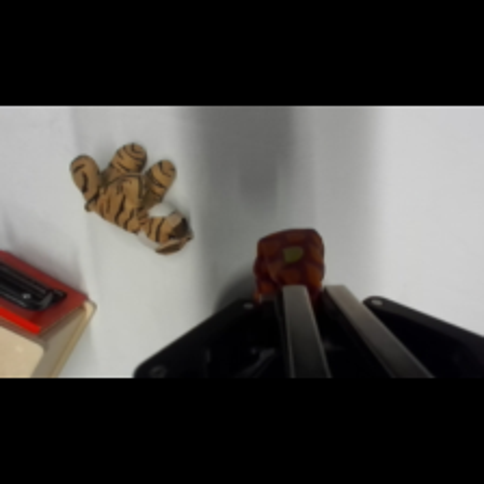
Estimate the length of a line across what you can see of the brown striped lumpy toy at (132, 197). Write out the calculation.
Real size ≈ 8.1 cm
Edges: (117, 225), (151, 165)
Size in the image = √((151 - 117)² + (225 - 165)²) = 69 px
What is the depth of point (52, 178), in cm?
32.0
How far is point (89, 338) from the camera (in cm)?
35.1
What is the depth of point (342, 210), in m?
0.347
